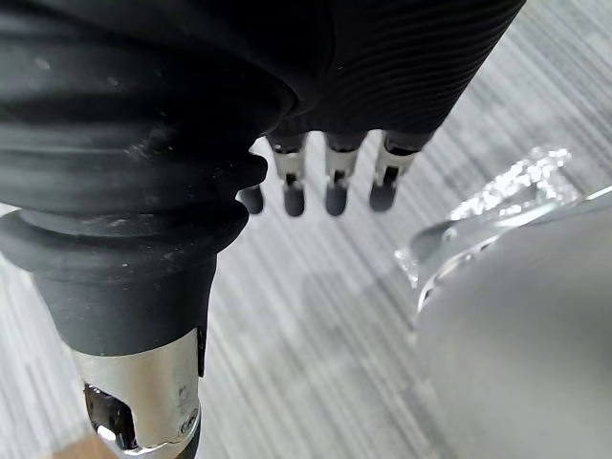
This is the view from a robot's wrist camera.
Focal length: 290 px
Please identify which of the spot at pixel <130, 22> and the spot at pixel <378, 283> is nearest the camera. spot at pixel <130, 22>
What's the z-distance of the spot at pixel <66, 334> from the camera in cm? 5.9
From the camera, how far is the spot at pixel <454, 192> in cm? 51.4
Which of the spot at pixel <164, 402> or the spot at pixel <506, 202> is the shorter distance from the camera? spot at pixel <164, 402>
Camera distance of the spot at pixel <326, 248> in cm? 60.3
